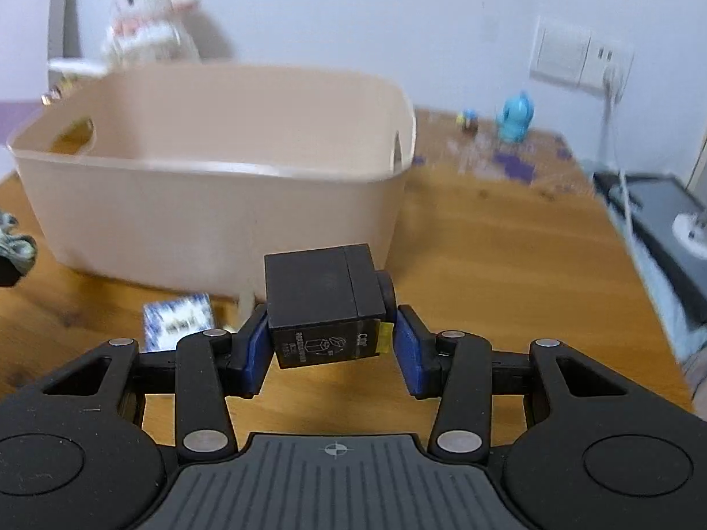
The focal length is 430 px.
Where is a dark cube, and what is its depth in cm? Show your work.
Location: (326, 310)
Opposite edges: (267, 312), (382, 299)
Span in the image = √((382 - 267)² + (312 - 299)²) = 116 px
True span ≈ 3.4 cm
Distance from the camera = focal length × true span / span in the image = 430 × 3.4 / 116 = 12.6 cm
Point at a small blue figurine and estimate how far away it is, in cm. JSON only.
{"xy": [515, 118], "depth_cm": 55.7}
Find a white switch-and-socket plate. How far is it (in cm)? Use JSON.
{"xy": [569, 56], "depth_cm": 55.7}
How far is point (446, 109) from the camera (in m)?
0.653
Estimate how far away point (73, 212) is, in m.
0.258
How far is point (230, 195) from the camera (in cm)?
23.5
